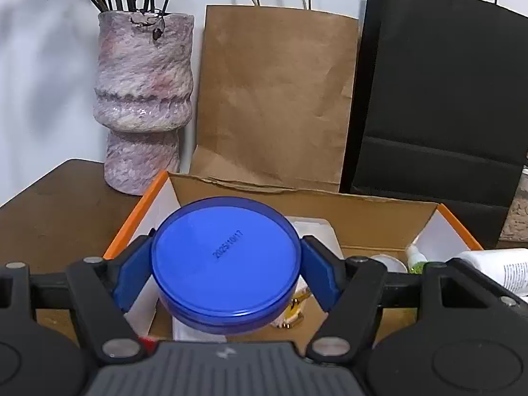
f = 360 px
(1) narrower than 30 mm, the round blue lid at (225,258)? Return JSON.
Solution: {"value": false}
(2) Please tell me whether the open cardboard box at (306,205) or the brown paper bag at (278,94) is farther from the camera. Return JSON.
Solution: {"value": "brown paper bag"}
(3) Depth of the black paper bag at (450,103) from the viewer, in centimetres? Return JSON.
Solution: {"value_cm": 37.8}
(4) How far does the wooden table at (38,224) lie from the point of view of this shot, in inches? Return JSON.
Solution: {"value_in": 15.0}
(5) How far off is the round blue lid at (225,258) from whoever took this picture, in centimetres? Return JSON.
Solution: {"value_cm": 14.0}
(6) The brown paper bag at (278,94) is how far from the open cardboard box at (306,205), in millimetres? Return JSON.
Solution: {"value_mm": 149}
